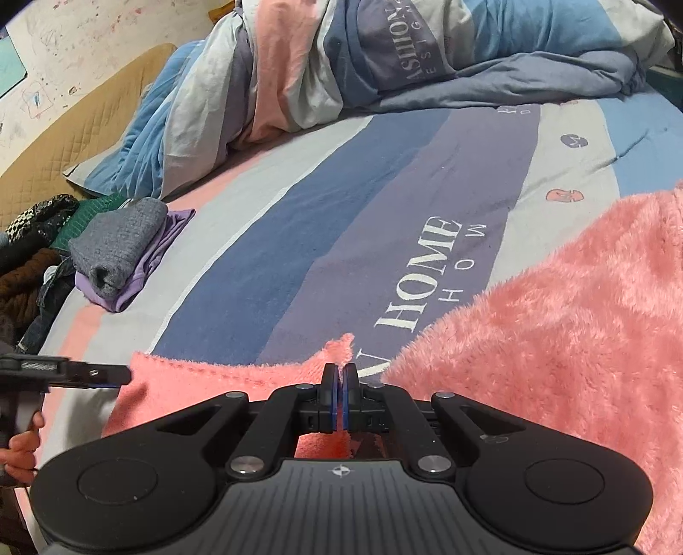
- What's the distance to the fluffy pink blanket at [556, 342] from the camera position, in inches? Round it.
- 5 in.
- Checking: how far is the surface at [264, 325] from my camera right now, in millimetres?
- The surface at [264, 325] sits about 266 mm away.
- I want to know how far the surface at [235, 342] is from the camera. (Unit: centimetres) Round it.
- The depth is 27 cm.
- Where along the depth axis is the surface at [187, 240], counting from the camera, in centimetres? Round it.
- I'd estimate 43 cm.
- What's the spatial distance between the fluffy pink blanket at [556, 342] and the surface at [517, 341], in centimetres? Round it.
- Straight line: 2 cm.
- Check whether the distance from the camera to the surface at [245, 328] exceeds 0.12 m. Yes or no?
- Yes.
